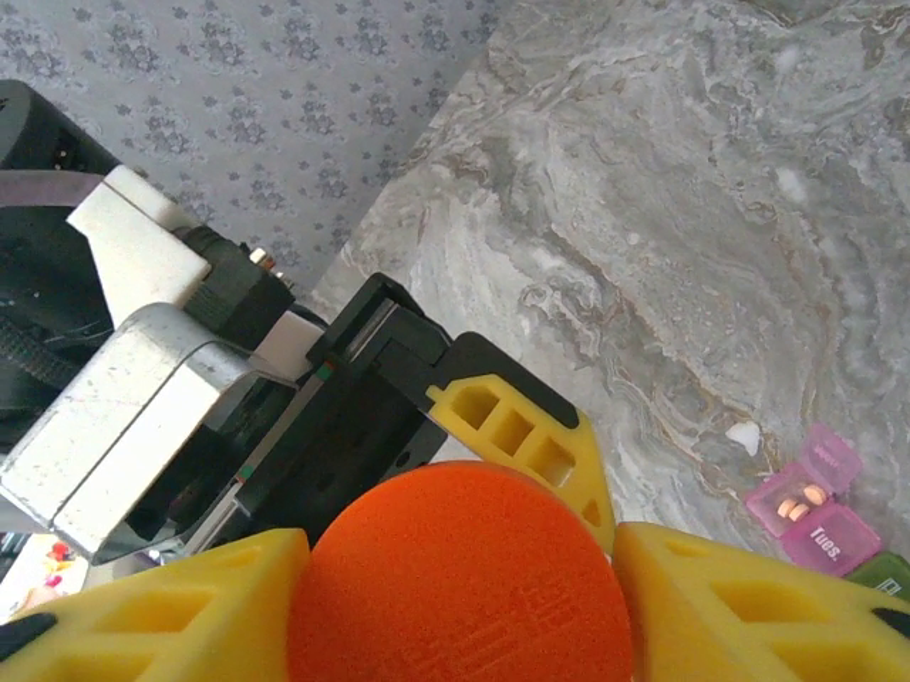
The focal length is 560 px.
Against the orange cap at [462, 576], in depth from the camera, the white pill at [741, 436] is farther.
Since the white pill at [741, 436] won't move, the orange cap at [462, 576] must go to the right in the image to meet it.
